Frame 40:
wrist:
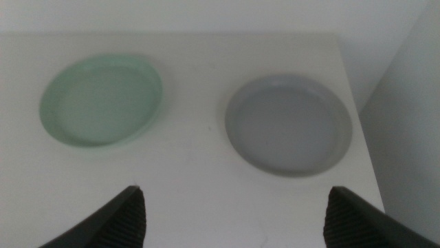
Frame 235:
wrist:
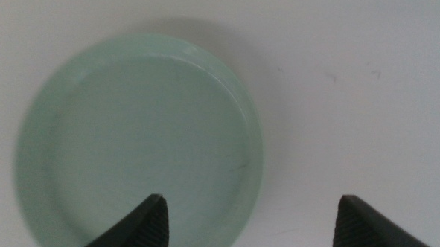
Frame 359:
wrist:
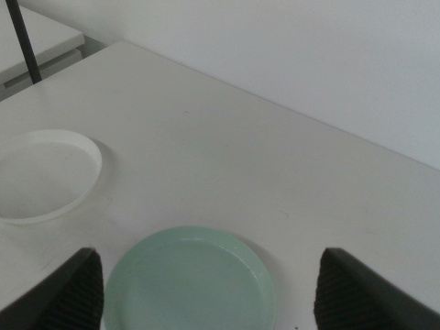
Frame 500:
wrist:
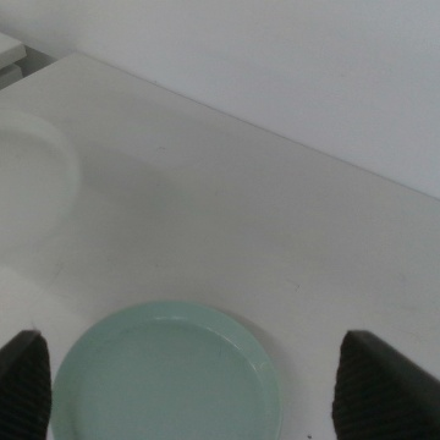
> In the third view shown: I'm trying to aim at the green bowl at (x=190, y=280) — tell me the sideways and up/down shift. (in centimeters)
For the TCP to aim directly at the green bowl at (x=190, y=280), the required in-plane correction is 0.8 centimetres left and 22.2 centimetres down.
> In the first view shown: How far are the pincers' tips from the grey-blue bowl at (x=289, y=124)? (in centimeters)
The grey-blue bowl at (x=289, y=124) is located 37.1 centimetres from the end effector's fingertips.
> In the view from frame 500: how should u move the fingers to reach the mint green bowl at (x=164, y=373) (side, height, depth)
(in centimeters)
The displacement from the fingertips to the mint green bowl at (x=164, y=373) in the end-effector frame is 1.0 centimetres left, 22.2 centimetres down and 30.7 centimetres forward.
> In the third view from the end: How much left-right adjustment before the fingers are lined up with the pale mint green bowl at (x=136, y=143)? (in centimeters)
Relative to the jaws, the side-to-side position of the pale mint green bowl at (x=136, y=143) is 8.0 centimetres left.
